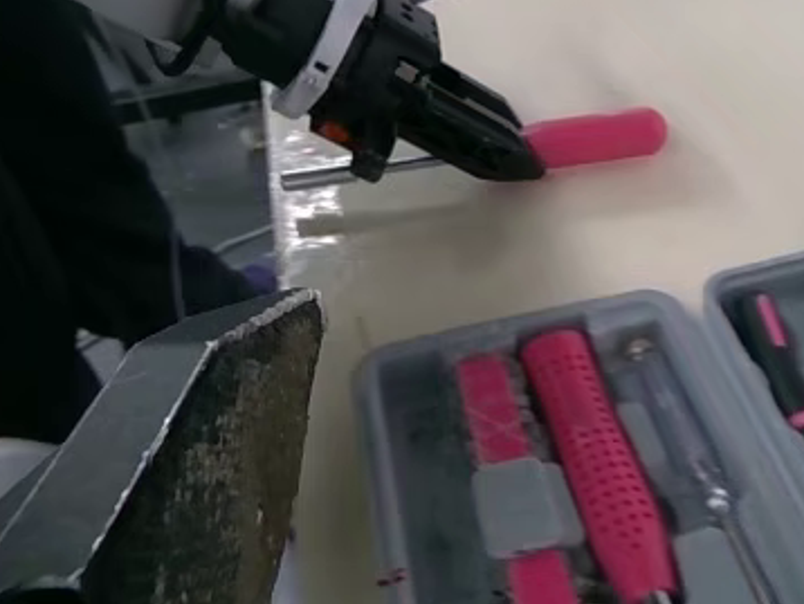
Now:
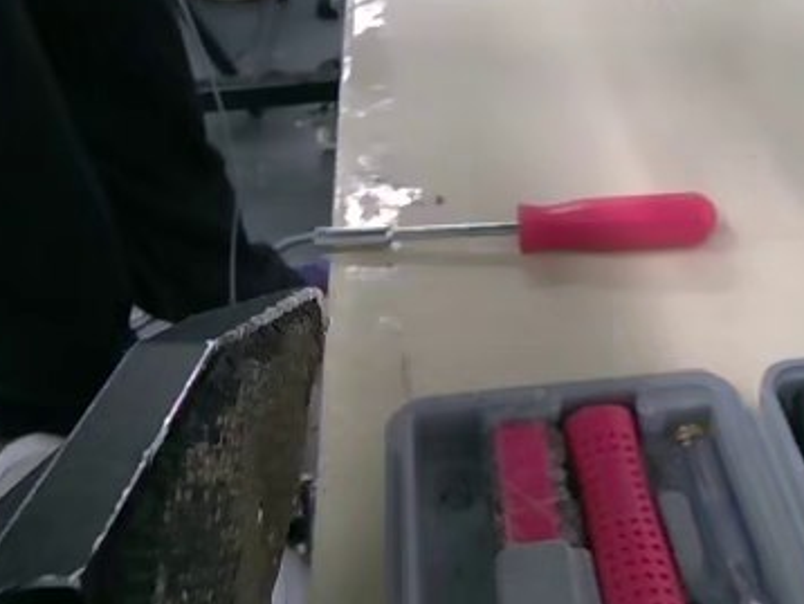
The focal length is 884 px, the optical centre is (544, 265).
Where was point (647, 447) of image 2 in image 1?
[602, 365]
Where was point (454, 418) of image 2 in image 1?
[415, 361]
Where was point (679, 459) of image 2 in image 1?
[632, 373]
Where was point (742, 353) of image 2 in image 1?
[682, 269]
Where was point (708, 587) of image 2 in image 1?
[673, 481]
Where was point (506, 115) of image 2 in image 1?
hidden
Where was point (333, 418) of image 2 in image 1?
hidden
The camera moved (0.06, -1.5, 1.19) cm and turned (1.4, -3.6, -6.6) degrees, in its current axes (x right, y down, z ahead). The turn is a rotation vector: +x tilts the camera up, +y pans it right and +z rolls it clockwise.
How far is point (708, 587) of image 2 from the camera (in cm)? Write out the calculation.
Match in image 1: (673, 481)
Lens distortion: small
With the camera's turn undone = (673, 481) rotated by (-1.4, 3.6, 6.6) degrees = (704, 523)
Parallax in y = 523 - 587 = -64 px
Pixels from centre = 523 - 265 = 258 px
Depth = (focal length * move down - pixels from centre * move ahead) / parallax = (884 * (-1.5) - 258 * 1.19) / (-64) = (-1326 - 307.02) / (-64) = -1633.02 / (-64) = 25.5 cm
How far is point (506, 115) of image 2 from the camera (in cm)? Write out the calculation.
Match in image 1: hidden, so can't triangulate
Depth by eye ~ 46.4 cm
